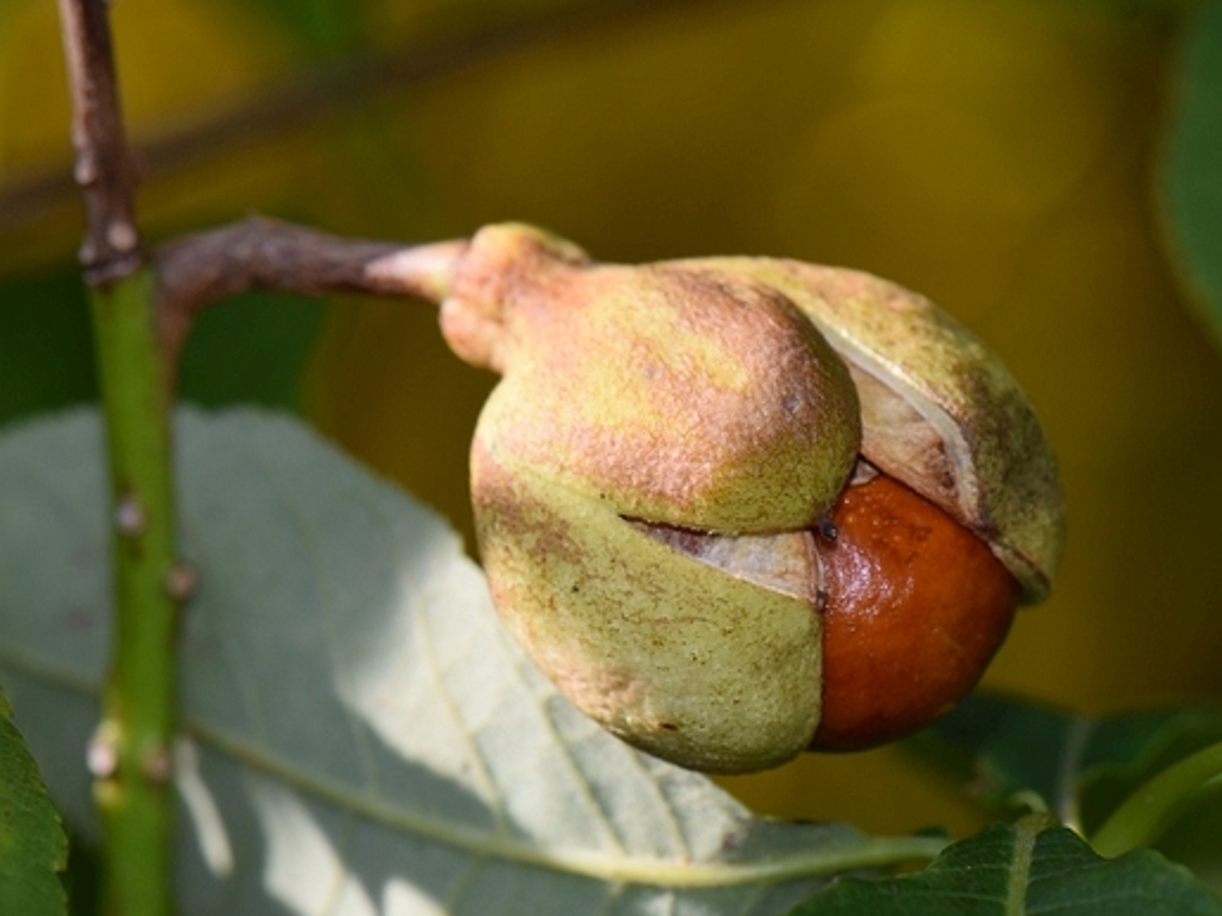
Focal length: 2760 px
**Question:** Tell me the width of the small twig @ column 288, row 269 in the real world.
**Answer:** around 0.004 meters

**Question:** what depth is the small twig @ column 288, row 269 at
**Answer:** around 0.173 meters

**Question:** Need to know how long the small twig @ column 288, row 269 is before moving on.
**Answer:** around 0.019 meters

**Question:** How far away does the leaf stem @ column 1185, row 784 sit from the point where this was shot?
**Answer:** around 0.170 meters

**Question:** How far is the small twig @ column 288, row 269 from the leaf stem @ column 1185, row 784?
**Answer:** around 0.064 meters

